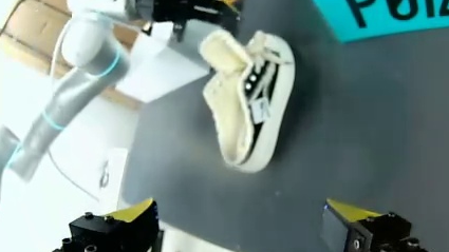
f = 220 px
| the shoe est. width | 13 cm |
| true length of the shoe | 22 cm |
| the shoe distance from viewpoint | 32 cm |
